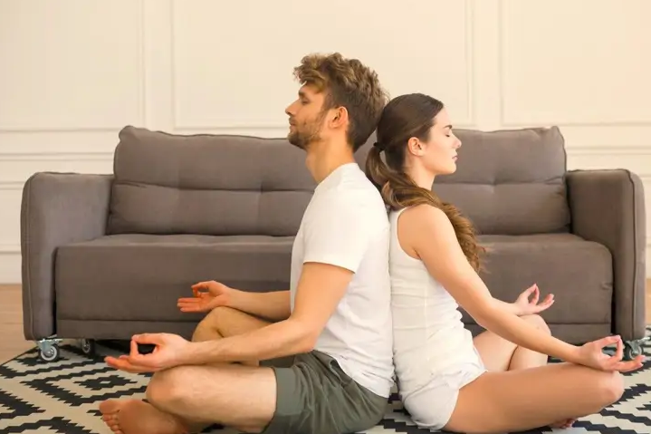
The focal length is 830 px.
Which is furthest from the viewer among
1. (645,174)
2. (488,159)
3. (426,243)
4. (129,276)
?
(645,174)

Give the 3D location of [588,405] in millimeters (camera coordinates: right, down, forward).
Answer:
(562, 402, 1755)

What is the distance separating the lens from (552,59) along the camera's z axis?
15.9 ft

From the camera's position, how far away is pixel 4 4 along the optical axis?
5.05 m

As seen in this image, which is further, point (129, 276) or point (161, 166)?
point (161, 166)

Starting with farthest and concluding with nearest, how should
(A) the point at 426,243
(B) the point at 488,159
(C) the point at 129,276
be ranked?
(B) the point at 488,159 → (C) the point at 129,276 → (A) the point at 426,243

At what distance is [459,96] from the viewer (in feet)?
16.1

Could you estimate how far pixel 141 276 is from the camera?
275 centimetres

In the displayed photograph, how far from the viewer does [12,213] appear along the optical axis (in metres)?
5.04

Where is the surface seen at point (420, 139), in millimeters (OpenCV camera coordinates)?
(217, -177, 1883)

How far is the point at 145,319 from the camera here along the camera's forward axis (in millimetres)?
2757

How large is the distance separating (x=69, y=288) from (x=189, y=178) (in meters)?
0.74

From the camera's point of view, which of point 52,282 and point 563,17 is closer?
point 52,282

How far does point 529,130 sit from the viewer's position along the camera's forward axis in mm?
3420

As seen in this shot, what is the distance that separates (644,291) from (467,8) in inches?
104

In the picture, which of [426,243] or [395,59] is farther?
[395,59]

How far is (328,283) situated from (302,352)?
0.15 meters

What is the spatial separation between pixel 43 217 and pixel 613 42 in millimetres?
3477

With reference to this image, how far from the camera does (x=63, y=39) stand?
5009mm

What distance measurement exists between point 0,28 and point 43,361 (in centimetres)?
294

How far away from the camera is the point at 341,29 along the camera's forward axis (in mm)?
4916

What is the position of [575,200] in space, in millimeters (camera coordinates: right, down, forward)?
(930, -61, 3059)

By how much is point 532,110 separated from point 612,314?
2.40m
